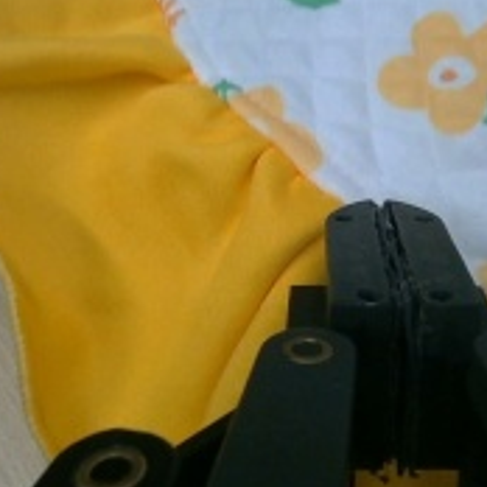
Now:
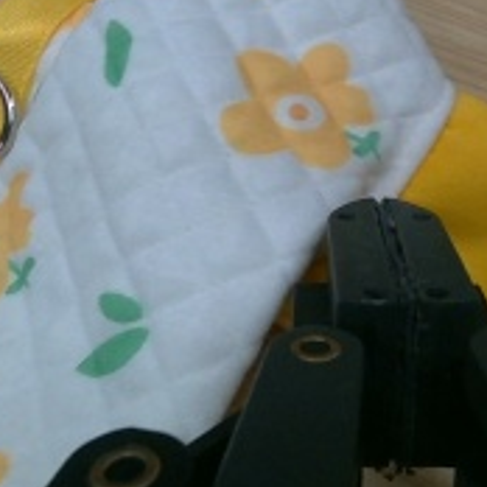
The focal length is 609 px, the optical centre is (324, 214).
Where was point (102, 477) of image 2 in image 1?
on the gripper
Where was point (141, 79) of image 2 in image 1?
out of view
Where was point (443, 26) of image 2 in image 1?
out of view
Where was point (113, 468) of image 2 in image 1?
on the gripper
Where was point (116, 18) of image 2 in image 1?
out of view
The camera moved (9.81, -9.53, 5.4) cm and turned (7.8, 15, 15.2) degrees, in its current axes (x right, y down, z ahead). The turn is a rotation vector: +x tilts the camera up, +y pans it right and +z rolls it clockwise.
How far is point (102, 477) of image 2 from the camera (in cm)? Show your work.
Match in image 1: it moves with the camera, so can't triangulate
Depth ~ 5.7 cm
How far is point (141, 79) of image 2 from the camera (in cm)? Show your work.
Match in image 1: out of view, so can't triangulate
Depth ~ 11.0 cm
